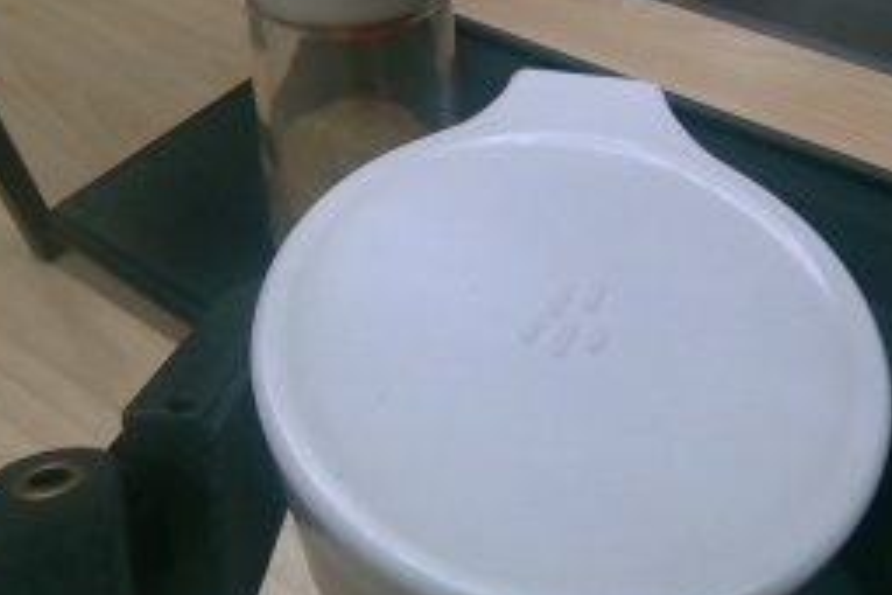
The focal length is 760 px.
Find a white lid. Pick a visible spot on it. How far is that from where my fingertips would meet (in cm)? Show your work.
Where the fingertips would meet: at (529, 318), depth ≈ 11.2 cm
White lid: at (568, 362), depth ≈ 7.4 cm
Forward = object depth - fingertip depth = 7.4 - 11.2 = -3.8 cm
Right of the fingertips ≈ 0.1 cm
Down from the fingertips ≈ 0.2 cm
Straight-line distance = sqrt(forward^2 + right^2 + down^2) = sqrt((-3.8)^2 + 0.1^2 + 0.2^2) = 3.8 cm
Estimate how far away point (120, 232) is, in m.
0.306
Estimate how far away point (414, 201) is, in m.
0.091
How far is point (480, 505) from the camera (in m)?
0.065
